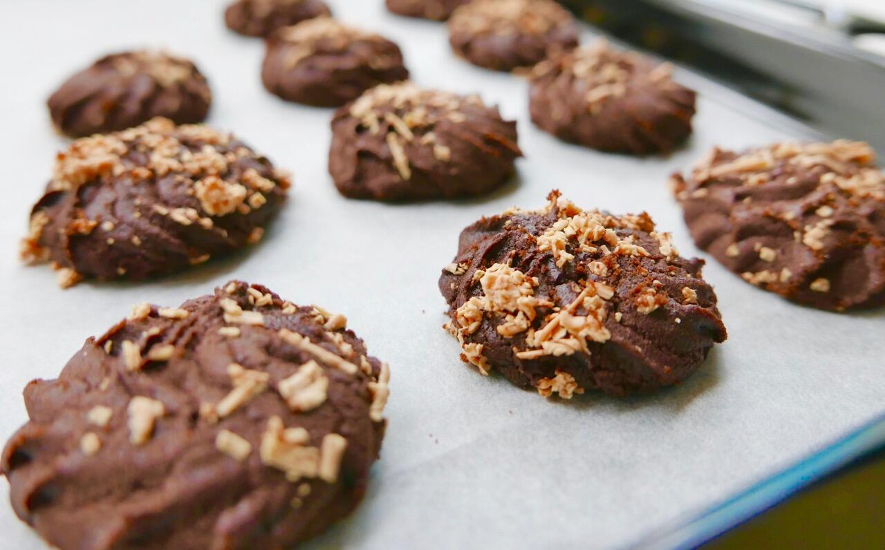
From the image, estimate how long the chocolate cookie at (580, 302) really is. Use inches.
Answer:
2.1 in.
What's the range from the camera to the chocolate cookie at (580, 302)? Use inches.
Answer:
6.7 in.
